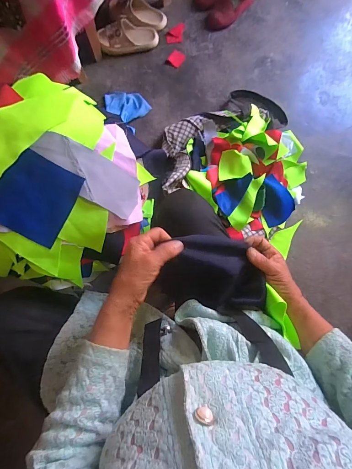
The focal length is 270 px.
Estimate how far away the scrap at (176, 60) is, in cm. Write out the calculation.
Edges: (181, 52), (171, 66)
Real size parallel to the image plane: about 6.3 cm
Size in the image = sqrt((181 - 171)^2 + (66 - 52)^2) = 17 px
Distance from the camera = focal length * real size / size in the image = 270 * 6.3 / 17 = 100.1 cm
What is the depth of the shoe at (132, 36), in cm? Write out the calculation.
Edges: (98, 40), (156, 31)
Real size parallel to the image plane: about 20.6 cm
Size in the image = sqrt((156 - 98)^2 + (40 - 31)^2) = 59 px
Distance from the camera = focal length * real size / size in the image = 270 * 20.6 / 59 = 94.3 cm
